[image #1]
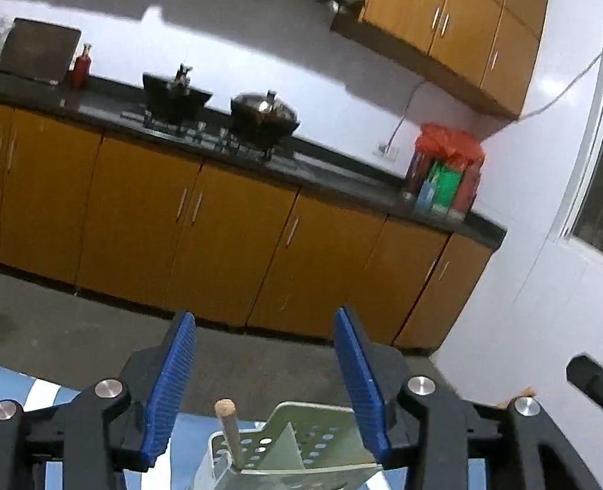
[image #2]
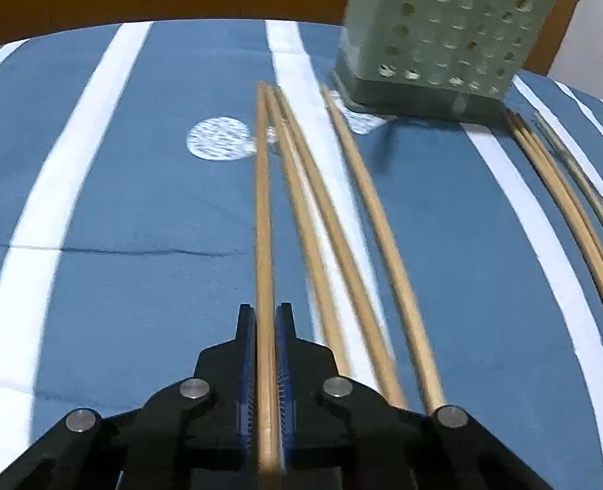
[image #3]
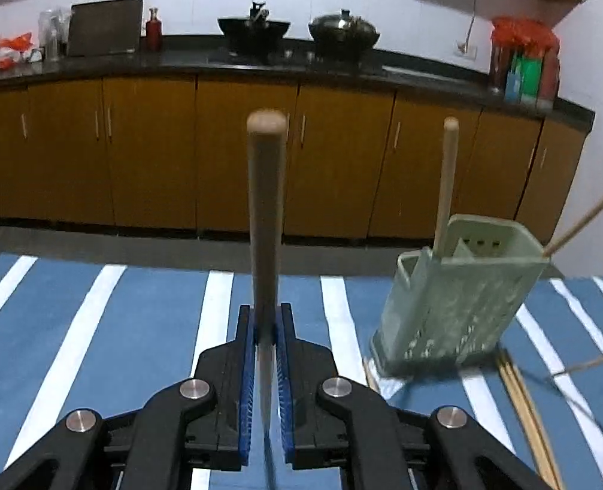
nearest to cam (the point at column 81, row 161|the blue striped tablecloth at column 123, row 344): The blue striped tablecloth at column 123, row 344.
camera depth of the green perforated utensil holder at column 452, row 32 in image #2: 0.19 m.
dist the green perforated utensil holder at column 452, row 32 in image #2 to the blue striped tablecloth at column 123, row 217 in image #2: 0.21 m.
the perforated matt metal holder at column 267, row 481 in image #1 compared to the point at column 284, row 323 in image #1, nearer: The perforated matt metal holder at column 267, row 481 in image #1.
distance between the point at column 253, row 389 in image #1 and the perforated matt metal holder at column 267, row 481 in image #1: 1.22 m.
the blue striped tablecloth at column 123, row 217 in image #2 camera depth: 0.15 m.
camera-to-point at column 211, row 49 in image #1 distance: 1.59 m.
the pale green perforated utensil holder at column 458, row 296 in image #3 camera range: 0.28 m.
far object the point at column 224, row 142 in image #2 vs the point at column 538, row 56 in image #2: The point at column 538, row 56 in image #2.
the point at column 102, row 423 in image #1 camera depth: 0.06 m.
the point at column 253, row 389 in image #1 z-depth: 1.35 m.
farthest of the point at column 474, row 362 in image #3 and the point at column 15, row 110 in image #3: The point at column 15, row 110 in image #3.
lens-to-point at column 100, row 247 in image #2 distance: 0.14 m.
